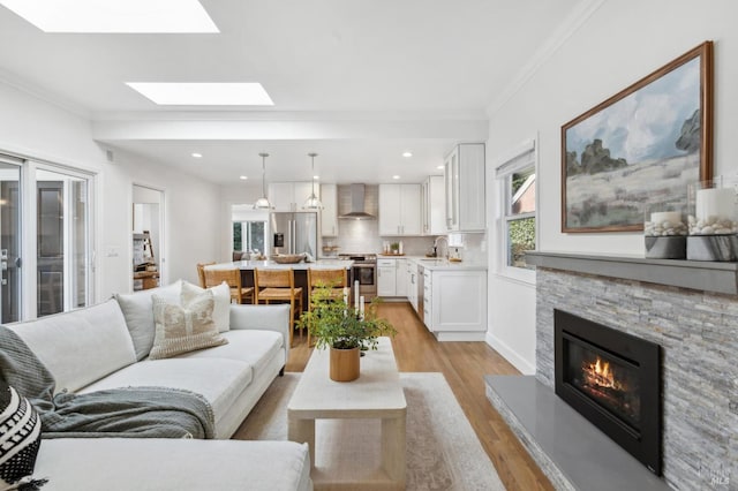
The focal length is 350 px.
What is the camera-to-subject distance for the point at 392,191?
705 cm

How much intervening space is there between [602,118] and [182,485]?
2.63 metres

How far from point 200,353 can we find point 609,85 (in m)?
3.04

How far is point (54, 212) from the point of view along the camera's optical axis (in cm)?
367

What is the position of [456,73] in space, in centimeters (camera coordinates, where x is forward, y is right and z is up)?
(300, 75, 149)

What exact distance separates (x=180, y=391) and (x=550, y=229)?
2656mm

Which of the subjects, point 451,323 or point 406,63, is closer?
point 406,63

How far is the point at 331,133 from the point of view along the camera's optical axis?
3.89 m

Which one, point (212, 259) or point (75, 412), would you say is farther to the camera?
point (212, 259)

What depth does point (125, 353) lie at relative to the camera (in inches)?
82.5

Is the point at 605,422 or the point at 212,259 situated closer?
the point at 605,422

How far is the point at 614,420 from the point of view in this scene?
1.76 meters

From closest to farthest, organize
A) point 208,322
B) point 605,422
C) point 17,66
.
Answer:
point 605,422 → point 208,322 → point 17,66

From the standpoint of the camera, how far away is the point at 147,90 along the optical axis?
3.54m

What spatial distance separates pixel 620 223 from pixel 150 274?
240 inches

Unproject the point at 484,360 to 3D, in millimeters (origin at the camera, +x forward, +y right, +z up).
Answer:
(3521, 1180, -1169)

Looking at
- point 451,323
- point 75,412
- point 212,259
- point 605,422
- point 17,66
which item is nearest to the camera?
point 75,412

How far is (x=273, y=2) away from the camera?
2.11 meters

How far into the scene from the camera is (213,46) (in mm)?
2592

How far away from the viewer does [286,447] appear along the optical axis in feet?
4.23

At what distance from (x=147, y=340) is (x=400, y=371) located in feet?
6.77

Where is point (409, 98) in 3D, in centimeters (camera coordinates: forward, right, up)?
(353, 42, 150)

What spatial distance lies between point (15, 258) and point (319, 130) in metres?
3.15
